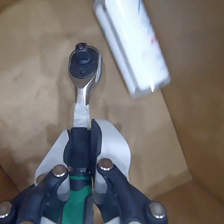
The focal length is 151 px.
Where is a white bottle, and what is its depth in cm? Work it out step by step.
Location: (131, 44)
Edges: (103, 33), (148, 15)
Size in the image = √((148 − 103)² + (33 − 15)²) = 48 px
True size ≈ 4.4 cm
Depth = focal length × true size / size in the image = 151 × 4.4 / 48 = 13.8 cm
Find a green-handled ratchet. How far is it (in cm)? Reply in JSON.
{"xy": [84, 65], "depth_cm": 12.6}
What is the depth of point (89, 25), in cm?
15.8
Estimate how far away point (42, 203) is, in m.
0.070
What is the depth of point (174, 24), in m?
0.112
